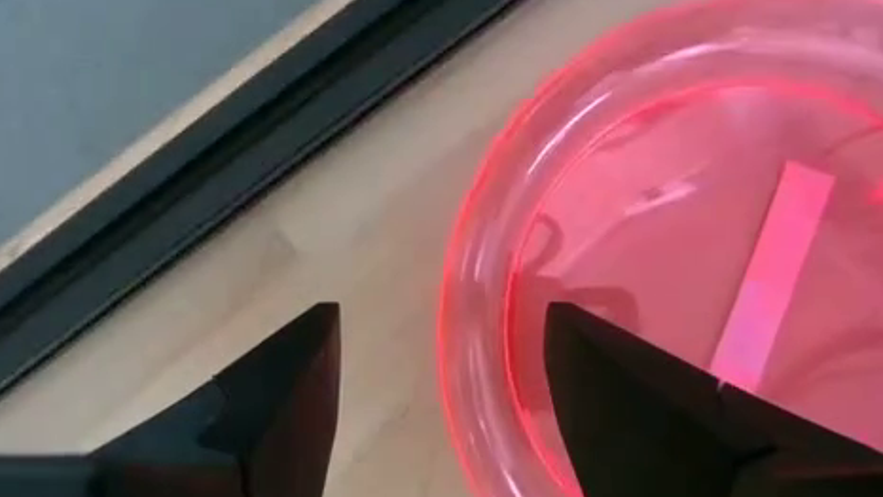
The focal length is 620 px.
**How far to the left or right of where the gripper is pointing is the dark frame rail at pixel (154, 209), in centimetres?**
Left by 6.4 centimetres.

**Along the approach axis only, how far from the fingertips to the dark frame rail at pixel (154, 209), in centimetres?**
3.9 centimetres.

